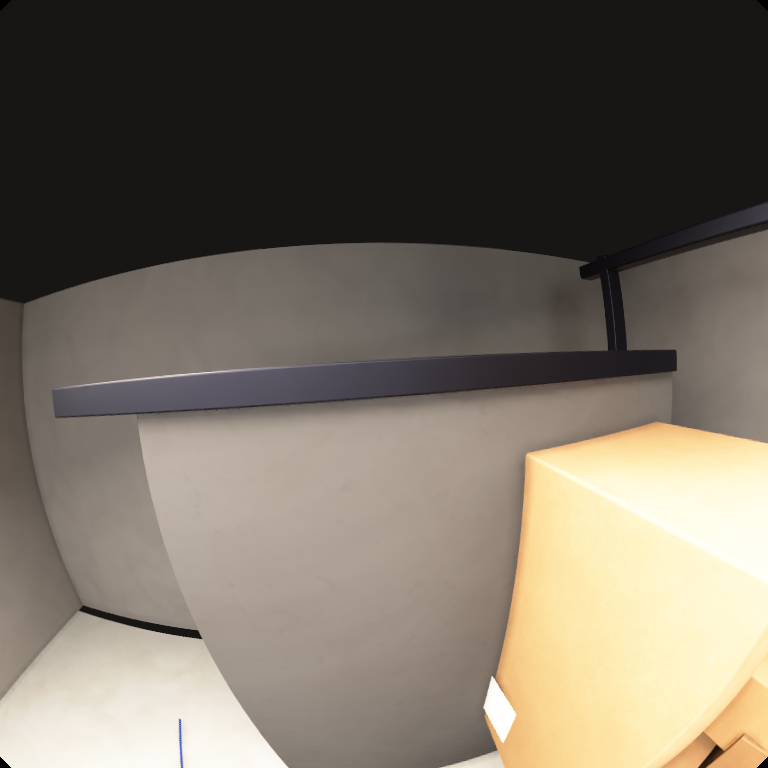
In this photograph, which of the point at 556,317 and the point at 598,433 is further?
the point at 556,317

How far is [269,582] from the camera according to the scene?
58.8 cm

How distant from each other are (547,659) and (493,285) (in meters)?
1.995

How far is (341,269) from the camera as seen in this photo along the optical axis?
1811 millimetres

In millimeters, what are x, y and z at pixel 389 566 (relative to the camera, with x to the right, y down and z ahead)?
(12, 400, 630)

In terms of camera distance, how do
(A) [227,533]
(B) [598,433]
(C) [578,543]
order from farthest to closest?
(B) [598,433]
(A) [227,533]
(C) [578,543]

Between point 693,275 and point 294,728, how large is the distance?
309.3 cm

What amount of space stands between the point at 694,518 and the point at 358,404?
587mm

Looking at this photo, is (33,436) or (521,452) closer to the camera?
(521,452)

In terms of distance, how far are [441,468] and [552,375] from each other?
31.6 cm

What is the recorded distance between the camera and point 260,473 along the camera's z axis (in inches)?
22.83

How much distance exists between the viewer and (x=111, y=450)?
5.244ft

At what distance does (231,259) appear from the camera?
1.699 meters

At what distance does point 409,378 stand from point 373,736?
1284mm

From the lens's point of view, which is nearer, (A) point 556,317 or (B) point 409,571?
(B) point 409,571

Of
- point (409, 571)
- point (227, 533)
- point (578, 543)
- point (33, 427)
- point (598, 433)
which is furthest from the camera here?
point (33, 427)

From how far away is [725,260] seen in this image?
1.056 m

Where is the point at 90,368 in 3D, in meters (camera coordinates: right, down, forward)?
(-1.995, -0.105, 1.550)

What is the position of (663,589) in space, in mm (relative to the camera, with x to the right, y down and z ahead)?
(358, 263, 240)

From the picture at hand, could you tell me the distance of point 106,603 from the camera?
61.68 inches

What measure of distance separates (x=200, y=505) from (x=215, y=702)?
1893 mm

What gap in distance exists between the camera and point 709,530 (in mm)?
214

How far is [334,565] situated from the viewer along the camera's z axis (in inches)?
24.03
